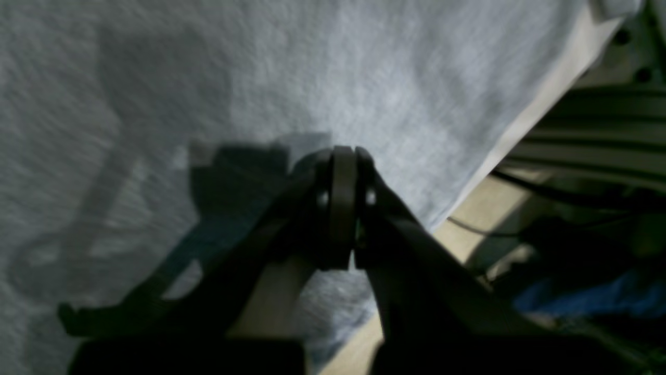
From where the camera is, is point [424, 150] the more distant one compared to point [371, 39]?
1) No
2) Yes
Answer: 2)
Can you tell how far point [71, 61] is from the camera?
1) 22.8 centimetres
2) 15.0 centimetres
3) 9.9 centimetres
4) 6.6 centimetres
Answer: 3)
Point [294, 66] — depth?
1) 12.6 centimetres
2) 8.9 centimetres
Answer: 1)
